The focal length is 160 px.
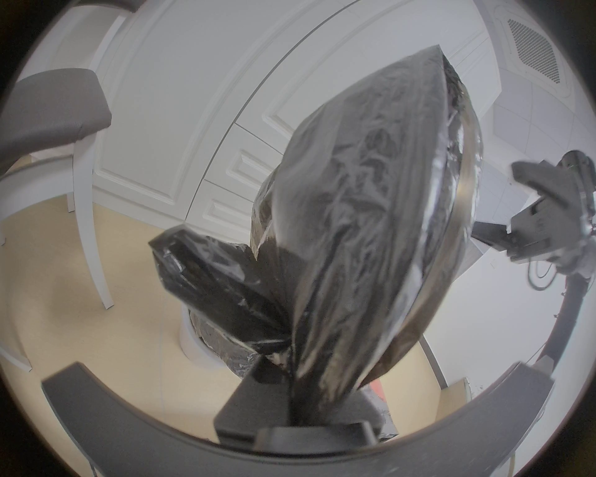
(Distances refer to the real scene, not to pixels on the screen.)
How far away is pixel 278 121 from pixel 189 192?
13.21 inches

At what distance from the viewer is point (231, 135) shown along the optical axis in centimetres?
35.9

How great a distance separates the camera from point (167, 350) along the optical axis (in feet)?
0.922

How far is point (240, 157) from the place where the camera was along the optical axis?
40.9 centimetres

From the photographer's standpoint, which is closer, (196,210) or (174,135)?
(174,135)

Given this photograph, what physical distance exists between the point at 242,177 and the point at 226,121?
0.168 m

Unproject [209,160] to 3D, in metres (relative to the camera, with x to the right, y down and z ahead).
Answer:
(-0.243, -0.220, 0.387)

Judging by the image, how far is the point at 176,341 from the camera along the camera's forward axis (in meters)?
0.312

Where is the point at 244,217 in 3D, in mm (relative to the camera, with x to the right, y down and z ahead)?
(-191, -79, 564)

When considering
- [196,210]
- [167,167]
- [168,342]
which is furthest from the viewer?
[196,210]

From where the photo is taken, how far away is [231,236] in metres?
0.609

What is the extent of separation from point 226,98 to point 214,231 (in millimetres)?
437

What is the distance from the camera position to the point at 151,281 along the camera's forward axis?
1.186 ft

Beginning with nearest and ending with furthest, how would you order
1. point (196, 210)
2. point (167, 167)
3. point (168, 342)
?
1. point (168, 342)
2. point (167, 167)
3. point (196, 210)

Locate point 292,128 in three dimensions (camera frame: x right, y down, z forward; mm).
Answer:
(-11, -309, 391)

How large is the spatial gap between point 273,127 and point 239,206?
276 mm

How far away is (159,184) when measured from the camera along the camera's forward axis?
376mm

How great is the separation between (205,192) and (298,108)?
0.363m

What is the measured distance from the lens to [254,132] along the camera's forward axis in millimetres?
371

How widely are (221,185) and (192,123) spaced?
0.642 ft

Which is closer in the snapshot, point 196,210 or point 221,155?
point 221,155

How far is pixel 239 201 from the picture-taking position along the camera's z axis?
1.670 feet
